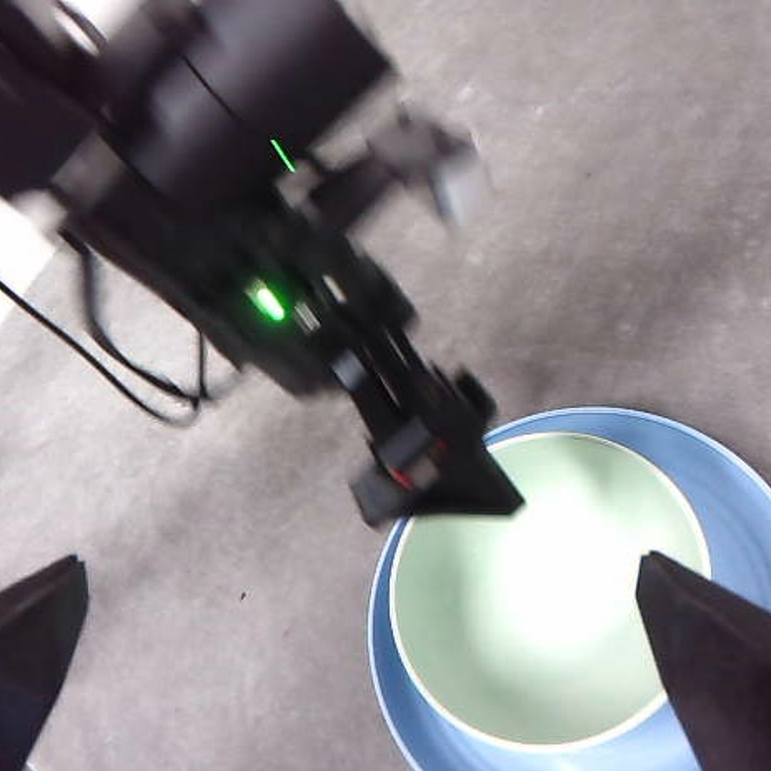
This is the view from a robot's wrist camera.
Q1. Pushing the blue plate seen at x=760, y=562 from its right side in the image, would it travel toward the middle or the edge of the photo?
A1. the middle

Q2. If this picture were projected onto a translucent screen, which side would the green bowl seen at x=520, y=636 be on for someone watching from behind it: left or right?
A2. left

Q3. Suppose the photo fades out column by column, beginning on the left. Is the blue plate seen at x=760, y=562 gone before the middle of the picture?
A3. no

